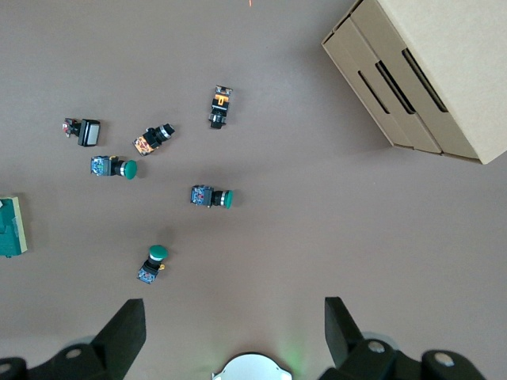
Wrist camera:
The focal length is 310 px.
Question: From the tips of the fingers, how far forward along the approach axis is the point @ (428, 70) in inches? A rough figure will do.
Answer: 7 inches

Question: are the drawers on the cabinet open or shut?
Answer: they look shut.

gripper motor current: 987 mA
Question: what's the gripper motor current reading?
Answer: 987 mA

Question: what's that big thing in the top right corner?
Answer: a beige cabinet with drawers

Question: If the end effector should aim straight at the point @ (428, 70), what in-plane move is needed in inches? A rough figure will do.
Answer: 8 inches right and 7 inches up

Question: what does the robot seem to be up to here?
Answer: it looks like it's about to pick up the small items scattered on the grey surface, maybe to put them away.

